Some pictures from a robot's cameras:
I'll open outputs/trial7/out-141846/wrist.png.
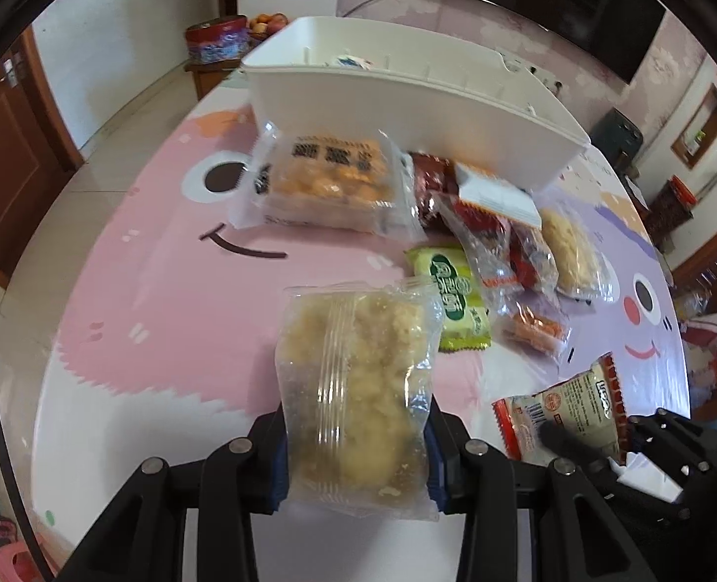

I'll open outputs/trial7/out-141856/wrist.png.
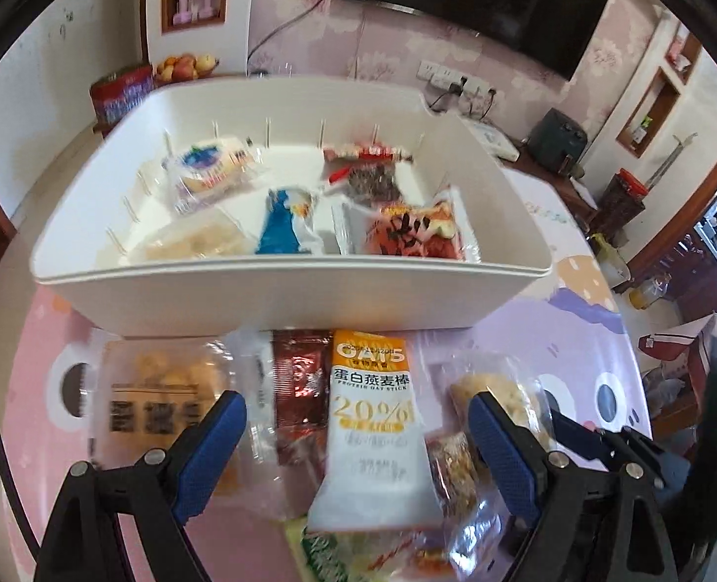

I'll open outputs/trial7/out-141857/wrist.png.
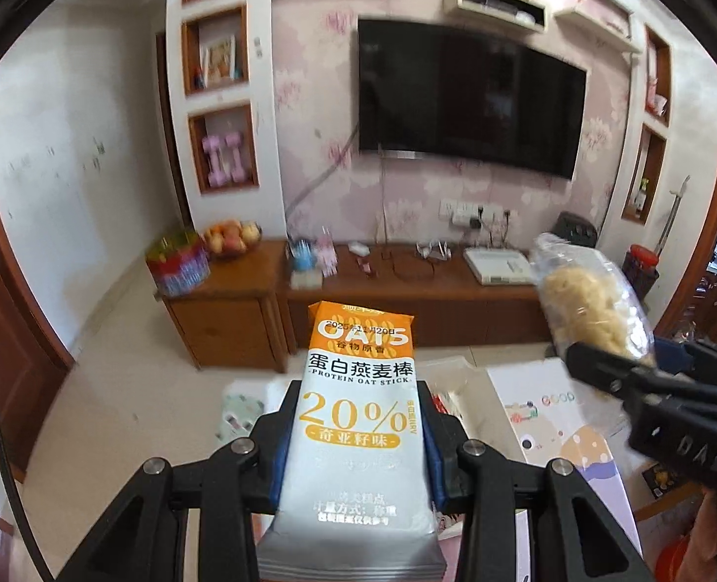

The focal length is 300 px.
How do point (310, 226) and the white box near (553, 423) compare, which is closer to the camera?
white box near (553, 423)
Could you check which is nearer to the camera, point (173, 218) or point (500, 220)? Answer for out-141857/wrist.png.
point (500, 220)
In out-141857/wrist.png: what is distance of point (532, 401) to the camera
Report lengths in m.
0.452
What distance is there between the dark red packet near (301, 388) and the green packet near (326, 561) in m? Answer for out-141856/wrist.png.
0.101
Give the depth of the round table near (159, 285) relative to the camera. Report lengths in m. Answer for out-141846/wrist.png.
0.180
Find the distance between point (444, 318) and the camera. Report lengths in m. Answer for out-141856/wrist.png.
0.196
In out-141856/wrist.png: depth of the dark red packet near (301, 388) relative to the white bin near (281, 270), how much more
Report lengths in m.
0.039
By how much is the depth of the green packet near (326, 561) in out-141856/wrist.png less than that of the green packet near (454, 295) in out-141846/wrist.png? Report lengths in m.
0.068
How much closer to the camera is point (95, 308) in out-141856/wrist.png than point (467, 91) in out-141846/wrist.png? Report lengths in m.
0.060
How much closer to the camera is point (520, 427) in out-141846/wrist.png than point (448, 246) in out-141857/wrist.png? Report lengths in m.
1.330
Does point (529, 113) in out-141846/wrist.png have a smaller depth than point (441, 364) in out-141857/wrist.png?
yes
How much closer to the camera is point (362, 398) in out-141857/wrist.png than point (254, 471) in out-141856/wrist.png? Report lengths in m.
0.034
